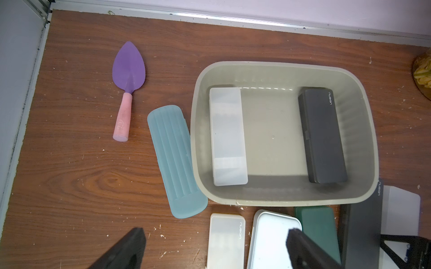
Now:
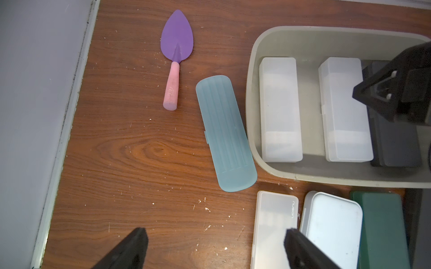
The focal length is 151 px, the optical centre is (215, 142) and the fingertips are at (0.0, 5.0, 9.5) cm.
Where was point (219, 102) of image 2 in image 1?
[171, 131]
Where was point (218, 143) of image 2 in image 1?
[170, 170]
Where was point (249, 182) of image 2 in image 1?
[200, 207]
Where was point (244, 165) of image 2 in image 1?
[196, 191]
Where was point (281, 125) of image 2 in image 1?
[228, 151]
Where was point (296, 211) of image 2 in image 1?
[244, 232]
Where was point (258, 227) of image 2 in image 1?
[210, 250]
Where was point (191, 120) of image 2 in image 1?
[146, 149]
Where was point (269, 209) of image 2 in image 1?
[220, 232]
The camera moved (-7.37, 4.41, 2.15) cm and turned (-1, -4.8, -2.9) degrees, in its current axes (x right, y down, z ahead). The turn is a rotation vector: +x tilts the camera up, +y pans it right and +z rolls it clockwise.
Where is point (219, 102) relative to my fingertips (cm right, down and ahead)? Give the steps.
Match in image 1: (171, 131)
Lens distortion: small
With the camera's turn undone = (171, 131) rotated by (1, 4.8, 2.9) degrees = (185, 127)
Disparity in x = 185 - 219 = -34 px
Pixels from centre = 185 - 215 = -30 px
Depth = (focal length * move right - pixels from centre * move ahead) / disparity = (151 * (-7.37) - (-30) * 2.15) / (-34) = (-1112.87 - (-64.5)) / (-34) = -1048.37 / (-34) = 30.8 cm
Right of the camera ~ 0.8 cm
Down from the camera ~ -7.6 cm
Offset = (right, down, depth) - fingertips = (0.8, -7.6, 30.8) - (0.0, 5.0, 9.5) = (0.8, -12.6, 21.3) cm
Between the fingers? no
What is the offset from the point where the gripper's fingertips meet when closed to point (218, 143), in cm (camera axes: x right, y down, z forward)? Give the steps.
Match in image 1: (170, 170)
Lens distortion: small
With the camera's turn undone = (170, 170) rotated by (1, 4.8, 2.9) degrees = (182, 165)
Disparity in x = 182 - 218 = -36 px
Pixels from centre = 182 - 215 = -33 px
Depth = (focal length * move right - pixels from centre * move ahead) / disparity = (151 * (-7.37) - (-33) * 2.15) / (-36) = (-1112.87 - (-70.95)) / (-36) = -1041.92 / (-36) = 28.9 cm
Right of the camera = (x - centre x) * depth / focal length = (218 - 215) * 28.9 / 151 = 0.6 cm
Down from the camera = (y - centre y) * depth / focal length = (143 - 142) * 28.9 / 151 = 0.2 cm
Offset = (right, down, depth) - fingertips = (0.6, 0.2, 28.9) - (0.0, 5.0, 9.5) = (0.6, -4.8, 19.4) cm
Between the fingers? no
